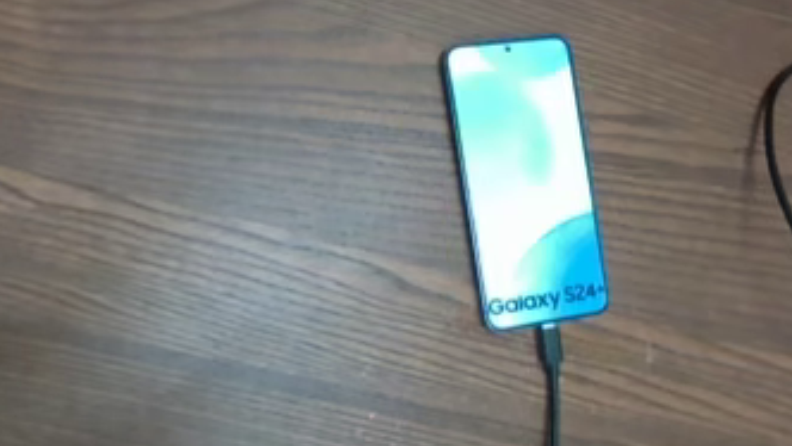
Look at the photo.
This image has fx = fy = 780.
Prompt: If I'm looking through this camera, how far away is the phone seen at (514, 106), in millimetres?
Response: 423

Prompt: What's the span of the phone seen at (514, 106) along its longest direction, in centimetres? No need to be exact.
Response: 16

